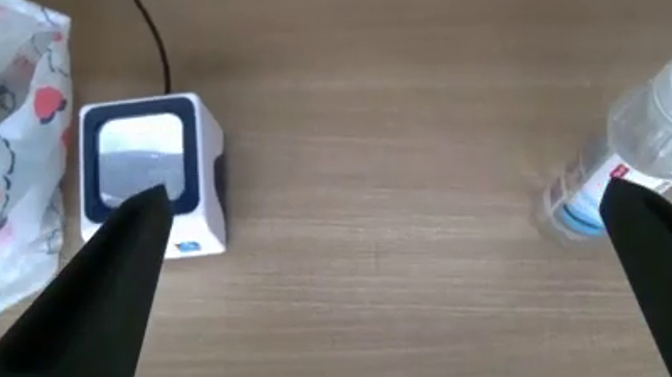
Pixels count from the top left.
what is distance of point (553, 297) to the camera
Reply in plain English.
I'd say 16.1 inches.
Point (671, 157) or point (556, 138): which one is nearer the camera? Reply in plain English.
Point (671, 157), it seems.
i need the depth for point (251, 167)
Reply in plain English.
Roughly 18.2 inches from the viewpoint.
